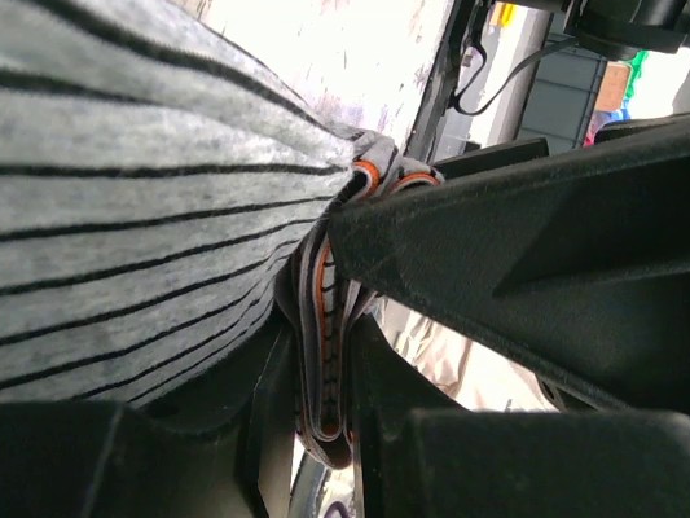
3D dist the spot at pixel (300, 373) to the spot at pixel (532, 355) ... 4.9 centimetres
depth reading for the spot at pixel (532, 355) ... 10.2 centimetres
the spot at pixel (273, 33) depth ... 9.9 centimetres
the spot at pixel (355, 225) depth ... 9.9 centimetres
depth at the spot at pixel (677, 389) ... 10.5 centimetres
